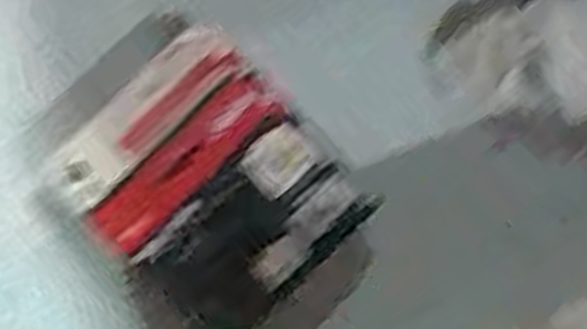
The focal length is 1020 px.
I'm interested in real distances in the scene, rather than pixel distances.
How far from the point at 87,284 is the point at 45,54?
12.6 centimetres

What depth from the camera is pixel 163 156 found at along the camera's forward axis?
0.511m

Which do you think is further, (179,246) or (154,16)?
(154,16)

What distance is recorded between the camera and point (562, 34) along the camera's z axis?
0.533 m

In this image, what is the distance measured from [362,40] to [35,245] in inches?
7.92

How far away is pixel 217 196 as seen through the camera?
0.504 metres

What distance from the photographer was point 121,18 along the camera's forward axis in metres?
0.558

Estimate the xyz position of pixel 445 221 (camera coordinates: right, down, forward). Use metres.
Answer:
(0.078, 0.029, 0.529)

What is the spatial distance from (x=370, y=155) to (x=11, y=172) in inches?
7.34

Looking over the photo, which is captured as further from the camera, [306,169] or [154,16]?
[154,16]

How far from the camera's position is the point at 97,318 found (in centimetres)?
53.0

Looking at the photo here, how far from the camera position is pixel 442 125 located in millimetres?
538

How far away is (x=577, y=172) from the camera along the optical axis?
527mm

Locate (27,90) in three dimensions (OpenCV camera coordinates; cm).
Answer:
(-14.1, -4.0, 54.6)

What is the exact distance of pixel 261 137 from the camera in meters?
0.506

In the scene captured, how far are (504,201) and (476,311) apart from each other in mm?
58

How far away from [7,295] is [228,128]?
140 mm

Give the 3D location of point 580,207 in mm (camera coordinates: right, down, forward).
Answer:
(147, 22, 523)

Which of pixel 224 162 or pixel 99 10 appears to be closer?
pixel 224 162

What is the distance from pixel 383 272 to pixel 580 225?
4.05 inches

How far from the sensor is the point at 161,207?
0.506m
